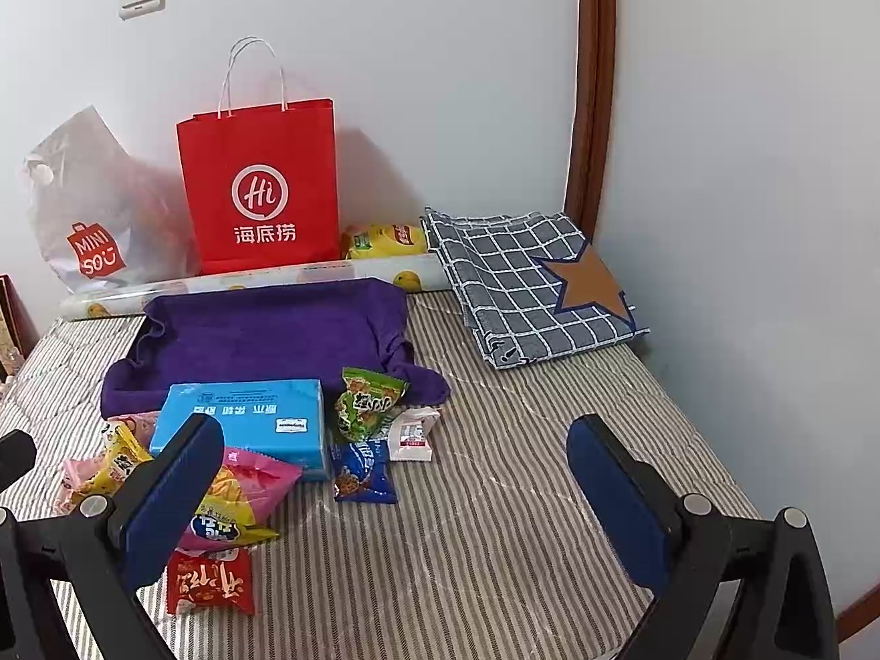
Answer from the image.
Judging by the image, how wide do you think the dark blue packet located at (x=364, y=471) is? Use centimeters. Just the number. 5
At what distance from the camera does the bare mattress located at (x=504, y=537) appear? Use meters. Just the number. 0.29
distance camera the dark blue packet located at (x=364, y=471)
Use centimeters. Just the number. 33
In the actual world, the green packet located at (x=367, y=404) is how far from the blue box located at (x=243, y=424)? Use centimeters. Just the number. 11
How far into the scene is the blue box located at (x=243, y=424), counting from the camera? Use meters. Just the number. 0.32
